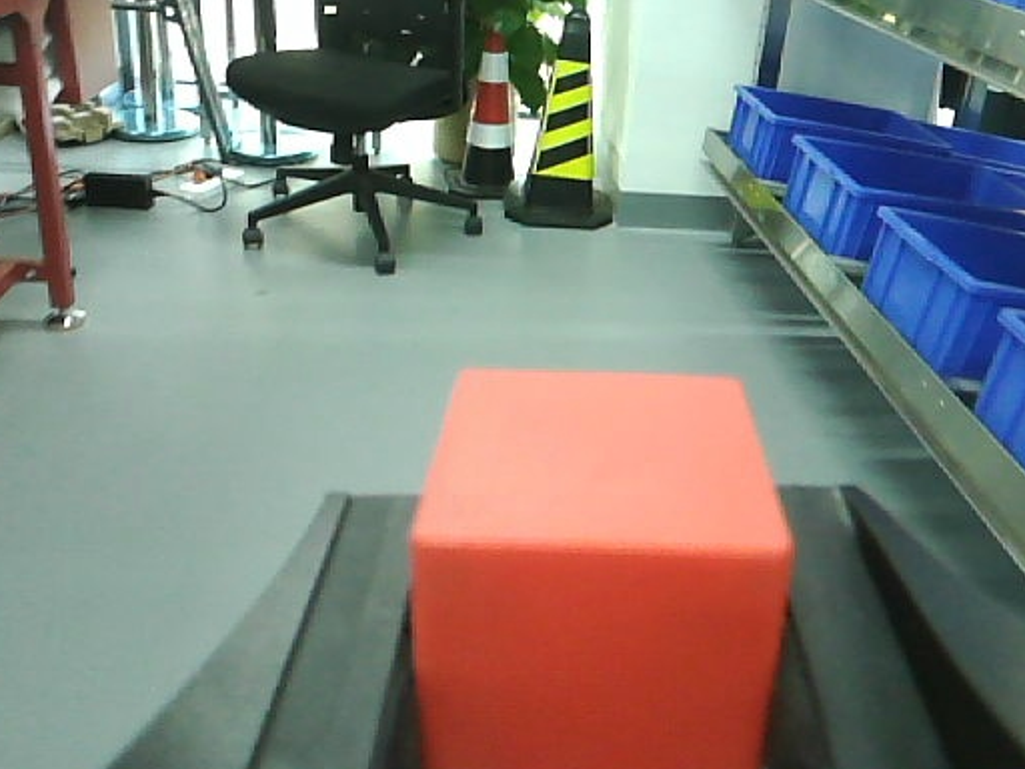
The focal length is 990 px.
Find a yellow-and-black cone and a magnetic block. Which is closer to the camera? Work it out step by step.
Yellow-and-black cone: pixel (561, 197), depth ≈ 304.3 cm
Magnetic block: pixel (605, 547), depth ≈ 8.1 cm
Comparison: 8.1 < 304.3
Closer to the camera: magnetic block
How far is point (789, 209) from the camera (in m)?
2.198
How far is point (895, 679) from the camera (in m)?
0.081
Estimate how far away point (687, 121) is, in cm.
292.6
